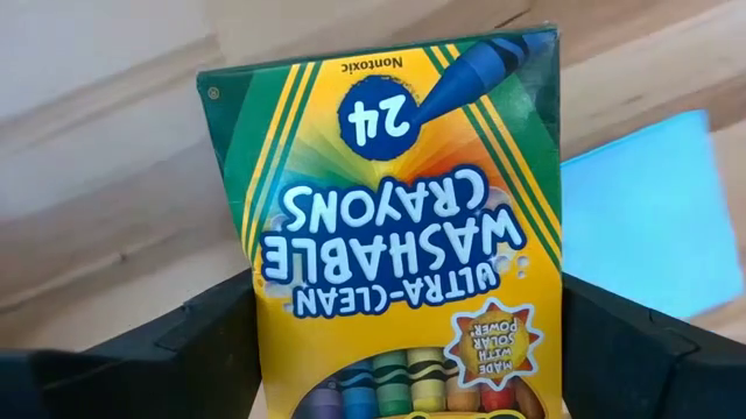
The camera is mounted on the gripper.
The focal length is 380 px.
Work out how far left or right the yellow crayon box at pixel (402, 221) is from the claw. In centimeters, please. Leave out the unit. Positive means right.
-0.4
